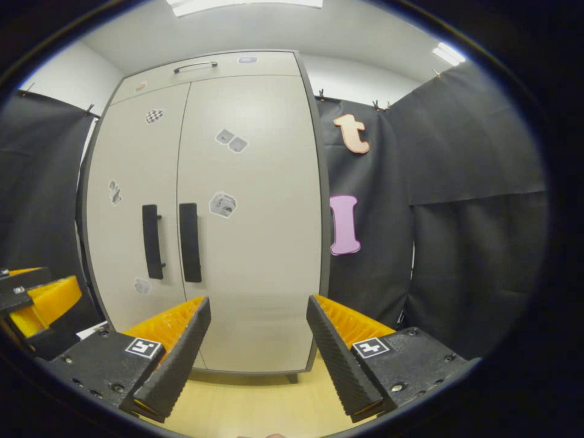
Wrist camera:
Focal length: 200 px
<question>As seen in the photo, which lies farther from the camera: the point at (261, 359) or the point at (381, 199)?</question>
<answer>point at (381, 199)</answer>
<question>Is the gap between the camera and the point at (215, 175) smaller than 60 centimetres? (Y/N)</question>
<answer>Y</answer>
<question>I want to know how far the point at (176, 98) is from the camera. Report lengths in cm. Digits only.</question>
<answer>29.7</answer>
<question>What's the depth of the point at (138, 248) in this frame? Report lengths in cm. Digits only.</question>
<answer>28.7</answer>
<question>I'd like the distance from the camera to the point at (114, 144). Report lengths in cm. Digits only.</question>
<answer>26.5</answer>
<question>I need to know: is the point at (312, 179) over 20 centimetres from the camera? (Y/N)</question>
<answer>Y</answer>
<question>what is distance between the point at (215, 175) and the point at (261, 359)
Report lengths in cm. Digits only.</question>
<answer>45.5</answer>
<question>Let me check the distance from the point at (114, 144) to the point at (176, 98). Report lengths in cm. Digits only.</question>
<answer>18.6</answer>
